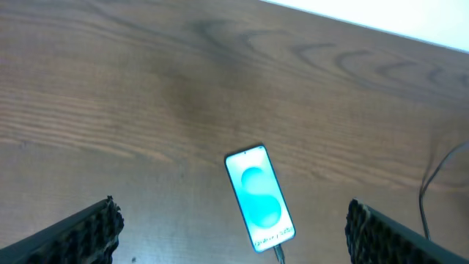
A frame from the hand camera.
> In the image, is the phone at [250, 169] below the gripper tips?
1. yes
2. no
2.
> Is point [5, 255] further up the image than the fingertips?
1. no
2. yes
1.
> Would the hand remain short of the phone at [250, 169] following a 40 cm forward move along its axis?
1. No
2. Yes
1.
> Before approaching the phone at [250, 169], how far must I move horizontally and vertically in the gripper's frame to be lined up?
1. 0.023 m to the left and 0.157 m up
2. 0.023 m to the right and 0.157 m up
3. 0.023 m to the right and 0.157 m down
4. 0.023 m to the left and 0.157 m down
3.
